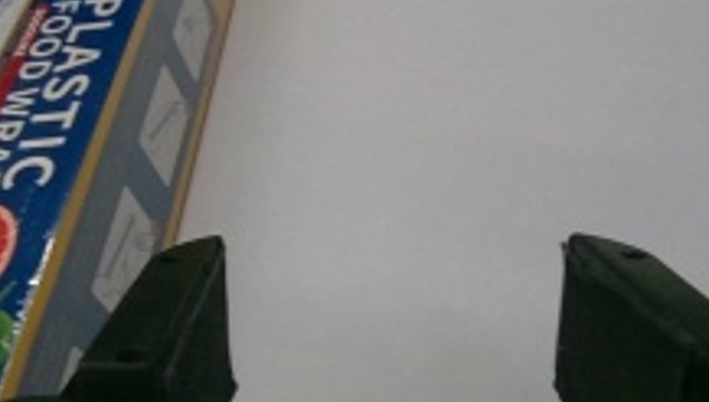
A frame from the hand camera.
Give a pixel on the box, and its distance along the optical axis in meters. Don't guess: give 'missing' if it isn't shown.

column 37, row 210, 0.177 metres

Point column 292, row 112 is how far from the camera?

The depth of point column 292, row 112 is 0.265 metres.

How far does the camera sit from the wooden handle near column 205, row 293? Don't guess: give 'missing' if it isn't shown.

missing

